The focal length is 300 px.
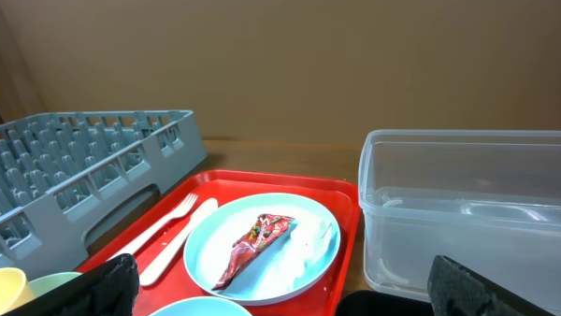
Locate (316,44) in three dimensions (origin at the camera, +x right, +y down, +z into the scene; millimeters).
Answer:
(67, -212, 563)

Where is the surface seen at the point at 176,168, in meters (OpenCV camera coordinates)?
(-0.191, 0.020, 0.557)

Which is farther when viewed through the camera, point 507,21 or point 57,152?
point 57,152

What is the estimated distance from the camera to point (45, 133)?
0.695 meters

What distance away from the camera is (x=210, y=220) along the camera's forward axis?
40.8 centimetres

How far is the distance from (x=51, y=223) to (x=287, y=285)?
28.5 centimetres

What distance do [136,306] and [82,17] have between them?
70.0 centimetres

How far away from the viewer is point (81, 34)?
0.733 metres

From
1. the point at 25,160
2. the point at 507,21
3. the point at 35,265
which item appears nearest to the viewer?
the point at 35,265

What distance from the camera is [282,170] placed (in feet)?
1.819

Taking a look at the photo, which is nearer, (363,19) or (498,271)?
(498,271)

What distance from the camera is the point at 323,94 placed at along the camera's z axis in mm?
600

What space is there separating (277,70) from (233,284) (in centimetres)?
42.6

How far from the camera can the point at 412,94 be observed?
0.544 m

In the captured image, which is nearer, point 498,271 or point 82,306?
point 82,306

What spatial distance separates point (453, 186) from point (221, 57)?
49.6 centimetres

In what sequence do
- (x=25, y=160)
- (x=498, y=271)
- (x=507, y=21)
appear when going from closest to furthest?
(x=498, y=271) → (x=507, y=21) → (x=25, y=160)

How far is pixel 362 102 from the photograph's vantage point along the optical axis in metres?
0.581

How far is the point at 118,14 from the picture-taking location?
0.675 m

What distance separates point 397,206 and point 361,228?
2.71 inches

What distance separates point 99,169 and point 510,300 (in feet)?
1.533

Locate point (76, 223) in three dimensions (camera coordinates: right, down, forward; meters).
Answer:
(-0.259, 0.084, 0.384)

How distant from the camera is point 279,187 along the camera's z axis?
49.4 centimetres
